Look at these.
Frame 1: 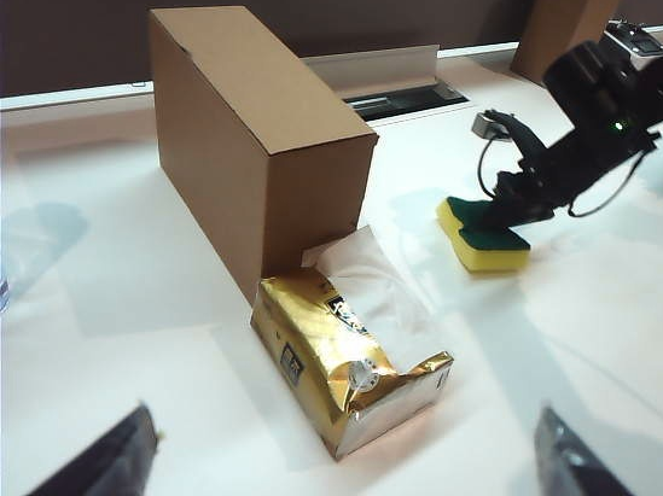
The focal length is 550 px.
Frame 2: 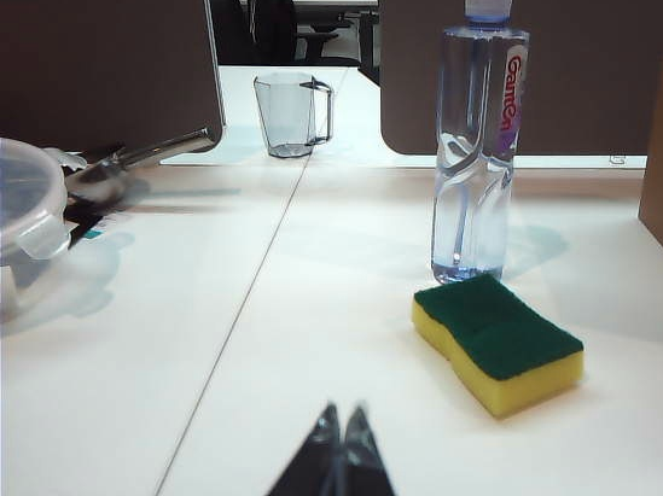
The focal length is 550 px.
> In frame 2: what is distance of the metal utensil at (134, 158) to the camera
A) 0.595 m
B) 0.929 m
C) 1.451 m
A)
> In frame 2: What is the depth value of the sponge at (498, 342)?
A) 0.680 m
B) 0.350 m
B)
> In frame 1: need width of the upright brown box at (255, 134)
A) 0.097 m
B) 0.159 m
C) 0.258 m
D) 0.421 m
C)
